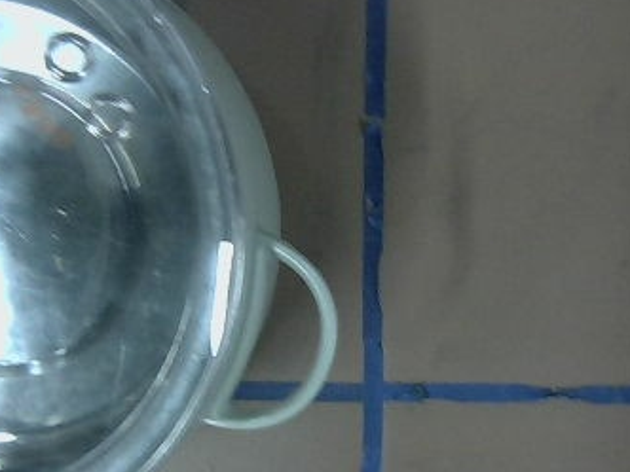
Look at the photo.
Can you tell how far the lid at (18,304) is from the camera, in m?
0.398m

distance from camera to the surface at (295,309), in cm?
43.5cm

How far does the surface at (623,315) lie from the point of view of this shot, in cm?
43.0cm

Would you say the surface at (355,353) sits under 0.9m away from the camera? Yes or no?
Yes

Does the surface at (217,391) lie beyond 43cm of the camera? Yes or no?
No

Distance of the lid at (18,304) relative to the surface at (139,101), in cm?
10.6cm

